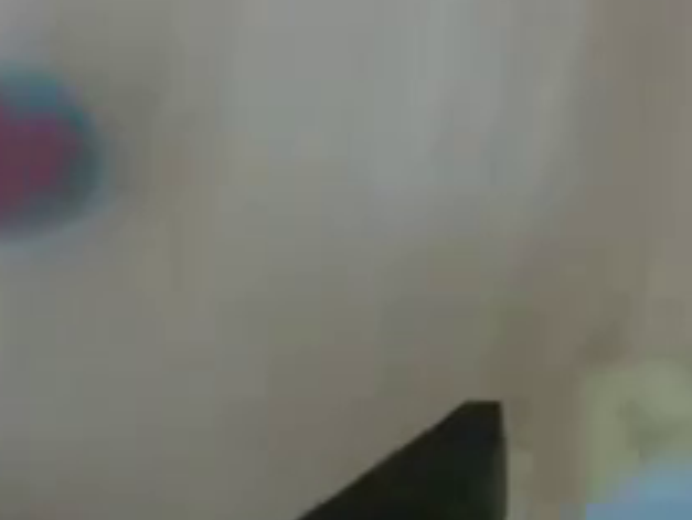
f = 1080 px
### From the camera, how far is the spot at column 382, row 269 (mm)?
Roughly 145 mm.

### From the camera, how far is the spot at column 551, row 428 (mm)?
Roughly 142 mm.

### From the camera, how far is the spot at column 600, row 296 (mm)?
Roughly 138 mm.

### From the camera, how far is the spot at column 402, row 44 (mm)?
Roughly 141 mm.

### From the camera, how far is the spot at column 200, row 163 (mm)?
Roughly 150 mm.

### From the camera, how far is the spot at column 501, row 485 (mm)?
Roughly 97 mm.

